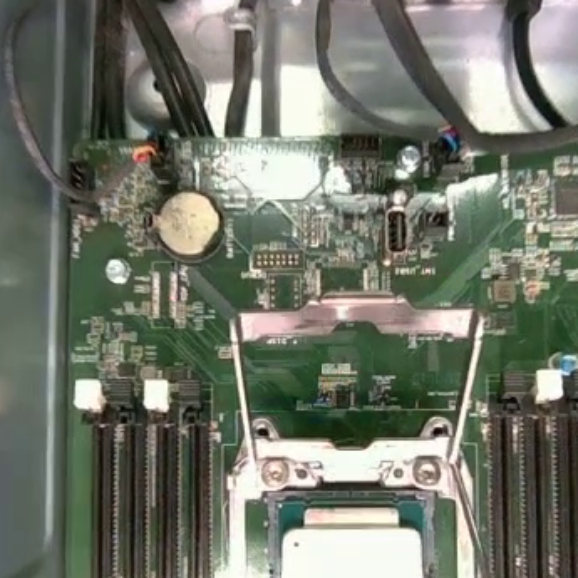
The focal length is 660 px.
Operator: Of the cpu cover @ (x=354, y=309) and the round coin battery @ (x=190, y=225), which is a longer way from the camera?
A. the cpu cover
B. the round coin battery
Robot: B
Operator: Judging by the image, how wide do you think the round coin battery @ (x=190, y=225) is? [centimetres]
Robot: 2.3 cm
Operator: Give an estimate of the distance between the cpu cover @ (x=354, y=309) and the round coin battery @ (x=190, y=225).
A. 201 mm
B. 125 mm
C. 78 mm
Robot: C
